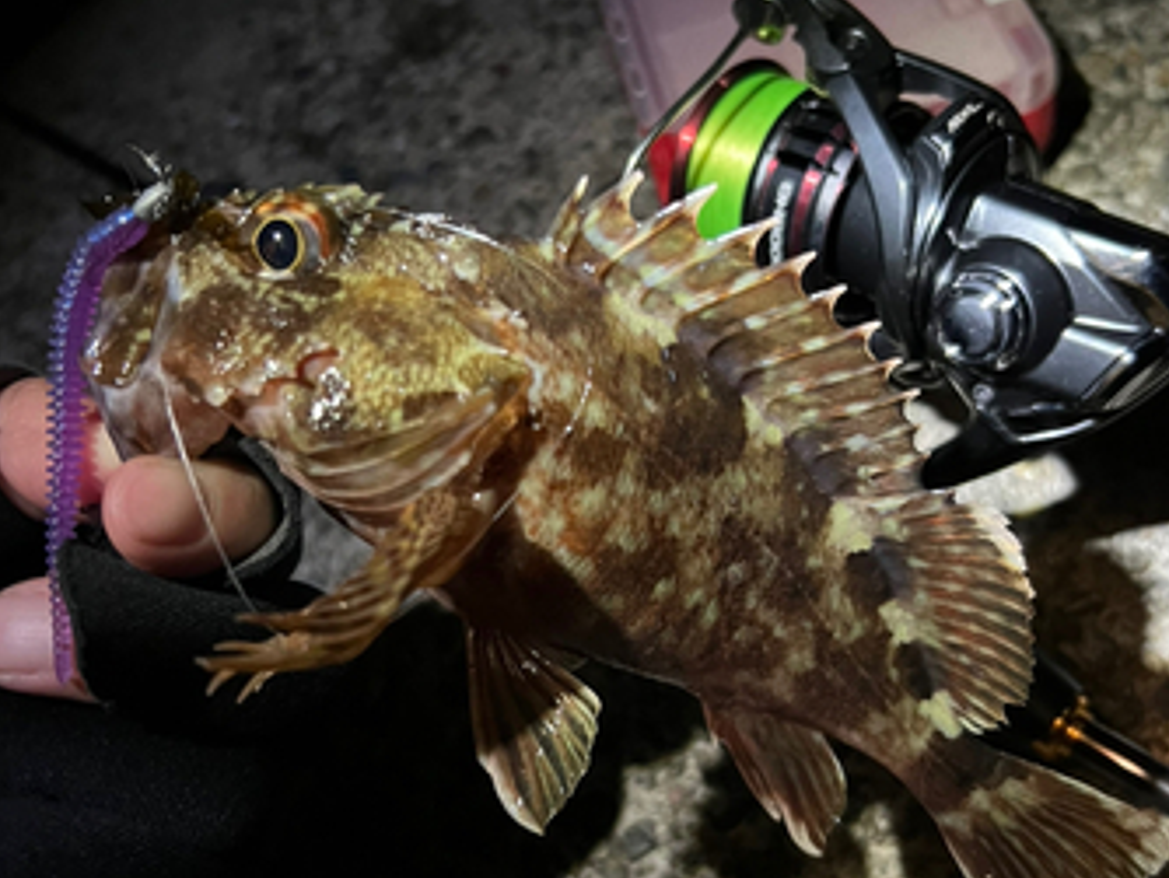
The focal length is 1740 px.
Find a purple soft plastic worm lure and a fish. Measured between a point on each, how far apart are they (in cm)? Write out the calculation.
Purple soft plastic worm lure: at (71, 397), depth: about 21.5 cm
Fish: at (617, 505), depth: about 20.5 cm
Offset across the image: about 6.9 cm
Depth offset = 21.5 - 20.5 = 1.0 cm
Straight-line distance = sqrt(offset across the image^2 + depth offset^2) = sqrt(6.9^2 + 1.0^2) = 7.0 cm
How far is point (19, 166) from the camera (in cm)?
39.9
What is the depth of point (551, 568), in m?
0.206
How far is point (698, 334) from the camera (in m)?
0.209
